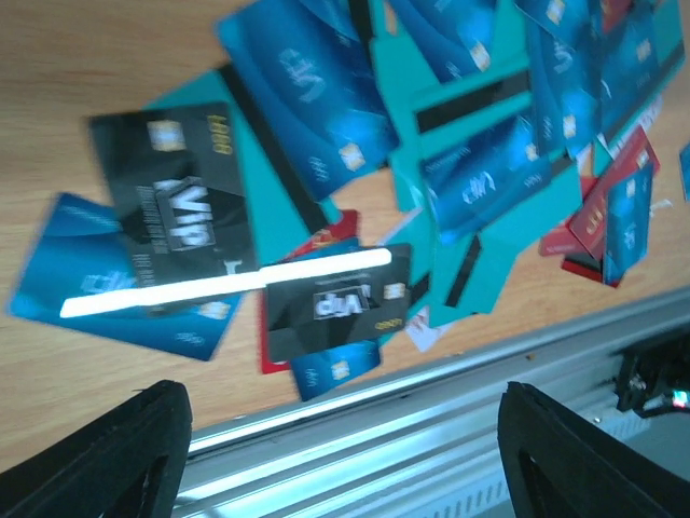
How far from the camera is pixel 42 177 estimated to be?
0.152m

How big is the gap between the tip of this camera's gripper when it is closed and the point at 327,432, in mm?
180

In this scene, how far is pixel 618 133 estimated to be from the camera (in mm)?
277

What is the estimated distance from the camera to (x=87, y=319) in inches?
6.86

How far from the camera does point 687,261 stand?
1.257 feet

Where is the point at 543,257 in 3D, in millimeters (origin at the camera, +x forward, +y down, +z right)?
(290, 1, 140)

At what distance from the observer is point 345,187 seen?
0.675 feet

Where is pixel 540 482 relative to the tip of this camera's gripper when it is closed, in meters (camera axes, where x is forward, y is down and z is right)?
(-0.013, 0.011, 0.038)

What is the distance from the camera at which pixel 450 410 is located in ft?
0.978

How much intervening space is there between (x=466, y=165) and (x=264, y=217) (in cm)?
11.4

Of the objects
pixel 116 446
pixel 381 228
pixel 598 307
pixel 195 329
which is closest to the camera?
pixel 116 446

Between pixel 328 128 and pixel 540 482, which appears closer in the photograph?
pixel 540 482

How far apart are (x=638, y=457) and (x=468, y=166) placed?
0.187 metres

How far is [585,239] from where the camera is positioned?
0.302 metres

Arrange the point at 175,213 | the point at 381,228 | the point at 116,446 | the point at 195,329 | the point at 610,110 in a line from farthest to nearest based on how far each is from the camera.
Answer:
the point at 610,110, the point at 381,228, the point at 195,329, the point at 175,213, the point at 116,446

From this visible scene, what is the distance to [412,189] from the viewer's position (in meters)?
0.223

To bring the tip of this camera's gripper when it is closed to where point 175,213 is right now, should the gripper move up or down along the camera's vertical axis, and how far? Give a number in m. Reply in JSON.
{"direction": "up", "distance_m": 0.052}

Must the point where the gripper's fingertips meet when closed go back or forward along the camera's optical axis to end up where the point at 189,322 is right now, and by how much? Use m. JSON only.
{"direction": "forward", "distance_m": 0.098}

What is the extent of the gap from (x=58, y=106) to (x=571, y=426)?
179mm

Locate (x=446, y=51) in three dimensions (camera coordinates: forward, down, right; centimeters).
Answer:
(20.4, -9.9, 5.1)

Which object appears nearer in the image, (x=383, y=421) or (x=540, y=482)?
(x=540, y=482)

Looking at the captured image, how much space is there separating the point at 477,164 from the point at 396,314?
0.314 feet

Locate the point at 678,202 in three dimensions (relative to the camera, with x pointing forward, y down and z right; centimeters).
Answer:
(34.4, -4.4, 27.8)

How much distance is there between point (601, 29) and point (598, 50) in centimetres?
1.0

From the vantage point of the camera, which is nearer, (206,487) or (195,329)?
(195,329)

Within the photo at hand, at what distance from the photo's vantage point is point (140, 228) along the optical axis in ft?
0.562

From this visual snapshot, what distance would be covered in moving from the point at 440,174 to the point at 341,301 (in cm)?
8.6
